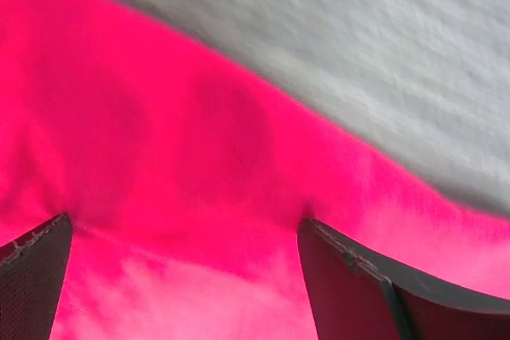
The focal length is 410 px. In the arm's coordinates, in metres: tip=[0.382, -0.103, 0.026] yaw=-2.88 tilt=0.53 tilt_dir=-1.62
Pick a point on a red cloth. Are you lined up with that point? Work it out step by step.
Red cloth: at (49, 101)
Going straight down, the gripper lands at: (186, 223)
Error right in the picture ~ -0.043 m
Error up in the picture ~ 0.047 m
Picture right, in the arm's axes = (cos(yaw), sin(yaw)) = (cos(-2.88), sin(-2.88)) = (-0.966, -0.259)
Picture up, in the arm's axes = (-sin(yaw), cos(yaw)) = (0.259, -0.966)
Move = error right * picture right + error up * picture up = -0.043 * (-0.966, -0.259) + 0.047 * (0.259, -0.966) = (0.054, -0.034) m
New position = tip + move = (0.382, -0.103) + (0.054, -0.034) = (0.436, -0.137) m
Length of the move = sqrt(0.054**2 + (-0.034)**2) = 0.064 m
Lined up (within 0.02 m)? 0.064 >= 0.02, so no
